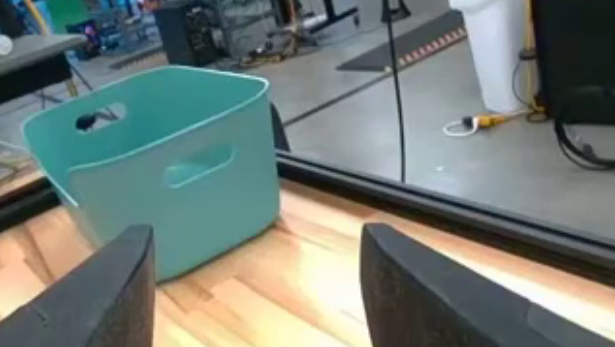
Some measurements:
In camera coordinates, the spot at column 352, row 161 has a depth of 263.7 centimetres.
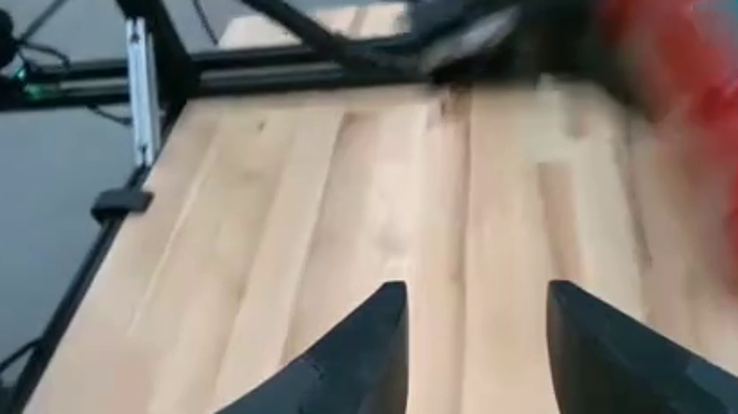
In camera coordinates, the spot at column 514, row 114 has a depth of 57.6 centimetres.
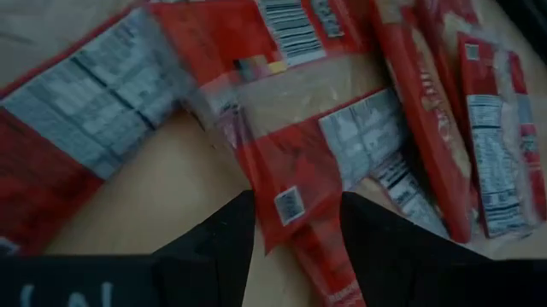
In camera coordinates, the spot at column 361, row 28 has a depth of 16.4 centimetres.
